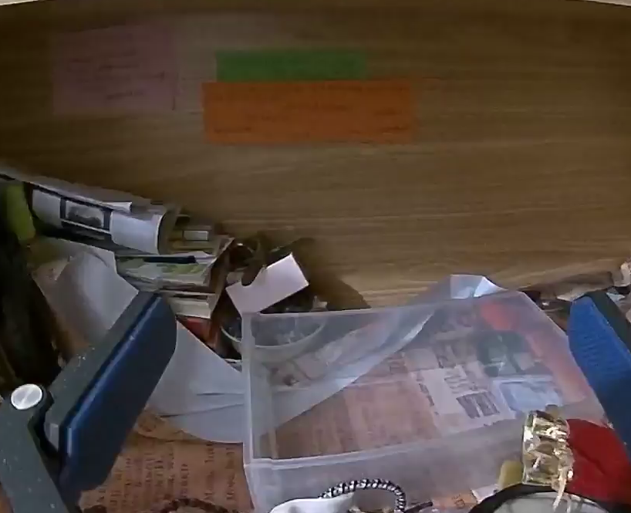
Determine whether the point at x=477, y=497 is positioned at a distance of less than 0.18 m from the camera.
No.
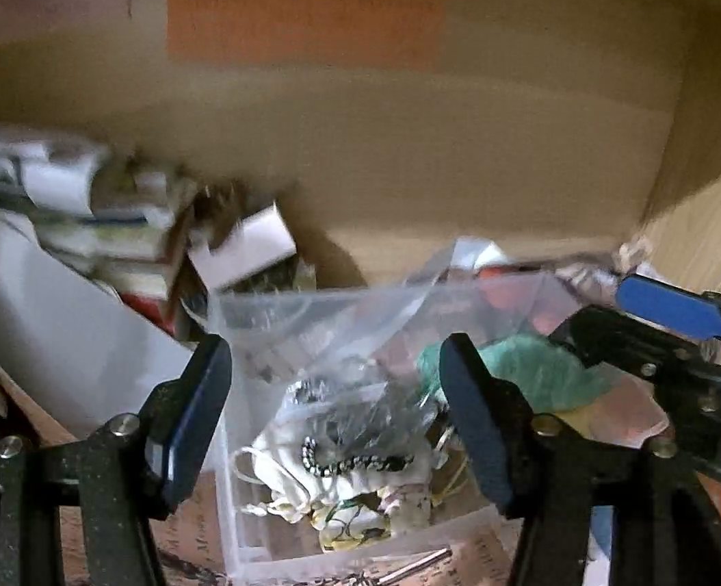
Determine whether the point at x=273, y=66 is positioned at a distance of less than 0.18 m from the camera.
No.
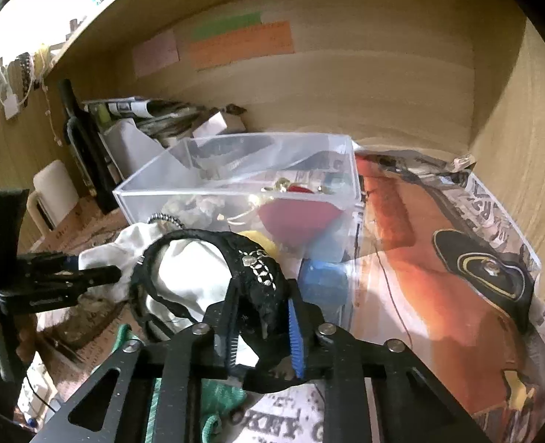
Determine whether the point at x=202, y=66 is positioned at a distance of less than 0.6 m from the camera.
Yes.
